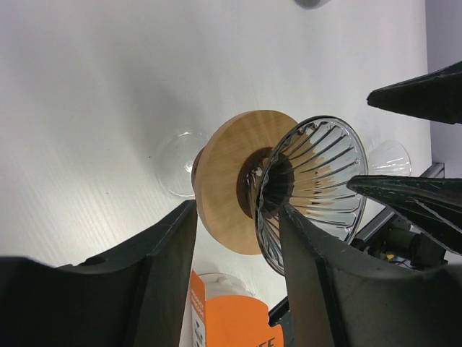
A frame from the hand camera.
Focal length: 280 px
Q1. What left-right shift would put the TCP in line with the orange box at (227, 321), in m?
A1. Around 0.010 meters to the left.

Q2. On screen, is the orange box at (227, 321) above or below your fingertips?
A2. The orange box at (227, 321) appears below the fingertips in the shot.

